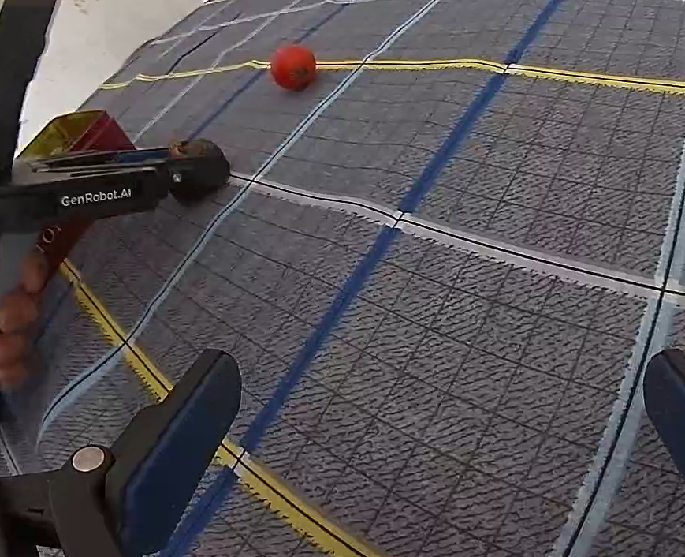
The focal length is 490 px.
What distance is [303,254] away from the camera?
0.20 m

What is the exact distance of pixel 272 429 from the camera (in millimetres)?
159

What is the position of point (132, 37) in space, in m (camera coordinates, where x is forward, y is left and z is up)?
(1.615, 0.873, 0.889)

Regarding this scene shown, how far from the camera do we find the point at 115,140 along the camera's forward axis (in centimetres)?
33.4

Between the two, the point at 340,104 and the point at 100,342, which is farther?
the point at 340,104

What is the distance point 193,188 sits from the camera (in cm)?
27.1

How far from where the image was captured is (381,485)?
132 mm

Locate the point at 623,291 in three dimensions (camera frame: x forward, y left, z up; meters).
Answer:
(0.131, -0.085, -0.006)

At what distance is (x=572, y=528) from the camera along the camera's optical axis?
101 mm

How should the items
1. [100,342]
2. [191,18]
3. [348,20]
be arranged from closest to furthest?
1. [100,342]
2. [348,20]
3. [191,18]

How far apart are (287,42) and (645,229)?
341 mm

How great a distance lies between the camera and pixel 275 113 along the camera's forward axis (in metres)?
0.30

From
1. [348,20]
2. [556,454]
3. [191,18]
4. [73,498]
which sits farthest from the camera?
[191,18]

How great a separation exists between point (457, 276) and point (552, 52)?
148 mm

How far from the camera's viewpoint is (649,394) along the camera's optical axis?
9.1 cm

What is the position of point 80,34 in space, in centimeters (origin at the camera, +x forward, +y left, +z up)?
(147.0, 104.0, 84.6)

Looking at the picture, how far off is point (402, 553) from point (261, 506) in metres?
0.05

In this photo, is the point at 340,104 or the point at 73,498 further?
the point at 340,104

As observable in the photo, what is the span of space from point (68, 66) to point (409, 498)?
1.92 m

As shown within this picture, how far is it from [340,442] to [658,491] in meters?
0.09

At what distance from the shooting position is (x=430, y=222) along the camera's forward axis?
18.4 cm

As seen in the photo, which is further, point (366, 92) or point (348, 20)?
point (348, 20)

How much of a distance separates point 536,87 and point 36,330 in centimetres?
33.5
